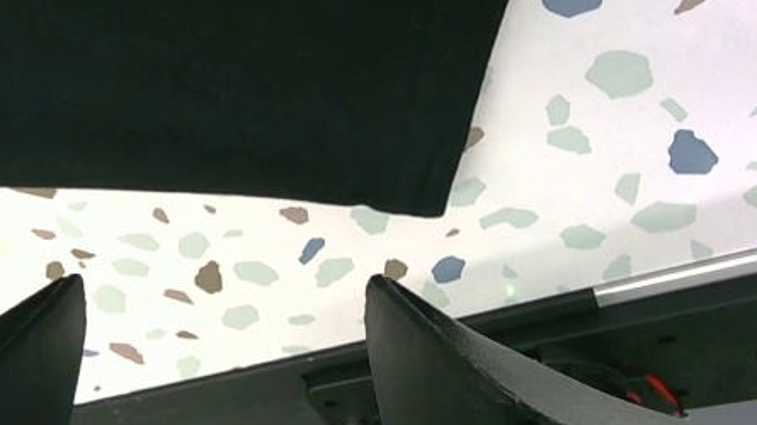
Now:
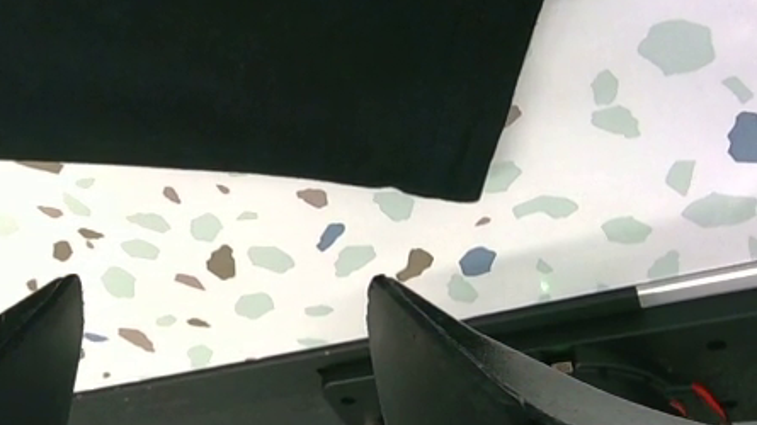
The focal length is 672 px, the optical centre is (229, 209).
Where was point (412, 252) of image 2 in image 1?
[388, 262]
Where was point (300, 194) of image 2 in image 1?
[282, 212]
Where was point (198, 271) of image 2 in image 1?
[186, 286]
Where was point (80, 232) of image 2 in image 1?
[73, 252]
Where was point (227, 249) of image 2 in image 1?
[214, 264]
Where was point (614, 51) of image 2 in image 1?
[565, 79]
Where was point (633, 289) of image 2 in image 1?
[591, 290]
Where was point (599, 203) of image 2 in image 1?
[557, 213]
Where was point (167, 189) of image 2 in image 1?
[157, 210]
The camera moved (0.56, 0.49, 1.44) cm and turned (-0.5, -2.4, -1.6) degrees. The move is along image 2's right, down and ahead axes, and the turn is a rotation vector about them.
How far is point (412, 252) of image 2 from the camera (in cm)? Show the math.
Same point in image 1: (388, 262)
Lens distortion: small
Without the rotation = (388, 262) rotated by (0.5, 2.4, 1.6) degrees = (416, 262)
Disparity in y = 262 - 252 = 10 px
Pixels from centre = 262 - 209 = 53 px
Depth = (focal length * move down - pixels from centre * move ahead) / disparity = (672 * 0.49 - 53 * 1.44) / 10 = (329.28 - 76.32) / 10 = 252.96 / 10 = 25.3 cm
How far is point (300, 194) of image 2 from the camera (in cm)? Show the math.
Same point in image 1: (282, 212)
Lens distortion: small
Without the rotation = (282, 212) rotated by (0.5, 2.4, 1.6) degrees = (310, 208)
Disparity in y = 208 - 194 = 14 px
Pixels from centre = 208 - 209 = -1 px
Depth = (focal length * move down - pixels from centre * move ahead) / disparity = (672 * 0.49 - (-1) * 1.44) / 14 = (329.28 - (-1.44)) / 14 = 330.72 / 14 = 23.6 cm
